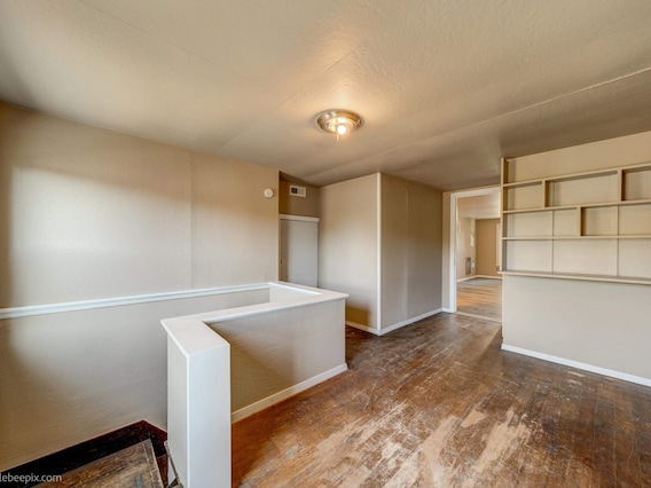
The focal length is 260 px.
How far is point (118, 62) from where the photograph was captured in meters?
1.54

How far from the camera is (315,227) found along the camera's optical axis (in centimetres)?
477

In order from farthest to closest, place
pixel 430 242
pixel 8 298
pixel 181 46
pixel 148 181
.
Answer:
pixel 430 242, pixel 148 181, pixel 8 298, pixel 181 46

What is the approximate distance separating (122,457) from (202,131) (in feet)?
8.46

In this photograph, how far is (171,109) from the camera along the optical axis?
2.08m

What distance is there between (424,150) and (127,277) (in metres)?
3.39

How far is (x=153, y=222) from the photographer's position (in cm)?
270

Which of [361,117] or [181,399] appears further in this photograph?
[361,117]

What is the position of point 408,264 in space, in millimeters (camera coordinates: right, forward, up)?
(1426, 4312, -341)

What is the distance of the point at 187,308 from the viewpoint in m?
2.93

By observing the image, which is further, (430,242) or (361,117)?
(430,242)

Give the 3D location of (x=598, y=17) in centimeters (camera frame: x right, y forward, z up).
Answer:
(126, 113, 104)

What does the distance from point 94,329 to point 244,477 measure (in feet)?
6.28

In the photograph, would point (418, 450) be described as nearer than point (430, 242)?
Yes

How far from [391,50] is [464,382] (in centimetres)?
282

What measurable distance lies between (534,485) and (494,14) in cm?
243

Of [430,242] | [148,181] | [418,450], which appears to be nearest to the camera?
[418,450]

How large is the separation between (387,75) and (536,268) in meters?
2.95

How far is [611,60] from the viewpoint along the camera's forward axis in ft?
4.57

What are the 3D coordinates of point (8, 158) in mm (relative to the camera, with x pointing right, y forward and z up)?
(-2444, 2047, 661)

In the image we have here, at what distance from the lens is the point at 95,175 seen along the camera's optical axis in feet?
7.88

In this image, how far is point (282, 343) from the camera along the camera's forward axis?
2231mm

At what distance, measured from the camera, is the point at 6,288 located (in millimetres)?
2031
